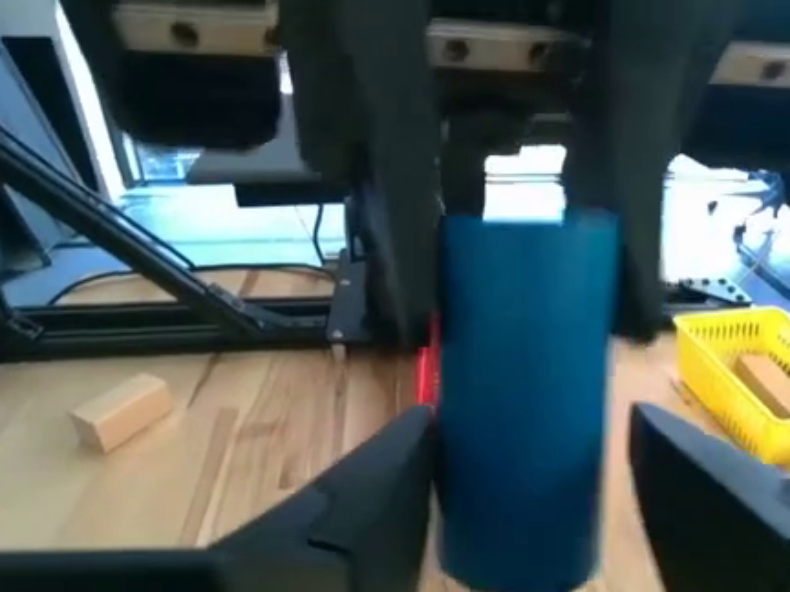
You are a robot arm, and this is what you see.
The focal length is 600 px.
Tell me the sideways offset of the plain tan block @ (134, 404) relative to the end effector. Report lengths in inches. Tell me briefly. Answer: Looks like 10.9 inches left.
From the tips of the fingers, how far forward along the approach axis is the plain tan block @ (134, 404) (inches)? Answer in a sentence. Answer: The plain tan block @ (134, 404) is 12.0 inches ahead.
